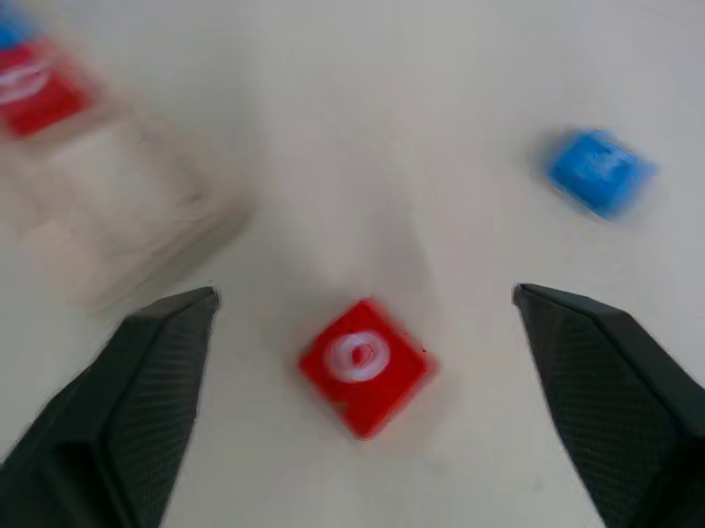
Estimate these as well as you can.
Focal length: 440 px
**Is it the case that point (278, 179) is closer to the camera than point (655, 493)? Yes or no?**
no

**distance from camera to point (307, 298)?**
6.0 inches

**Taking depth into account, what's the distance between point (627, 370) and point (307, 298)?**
4.1 inches

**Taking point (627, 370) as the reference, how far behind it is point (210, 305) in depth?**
1.4 inches

